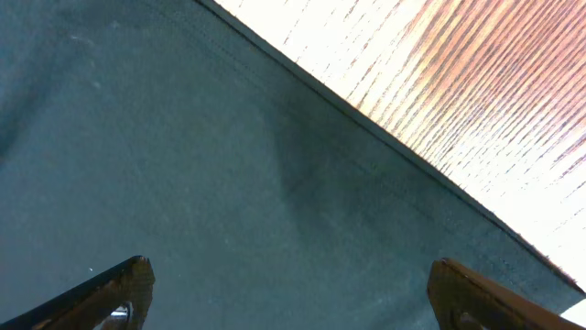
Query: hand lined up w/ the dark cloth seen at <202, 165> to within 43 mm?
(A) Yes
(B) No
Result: (B)
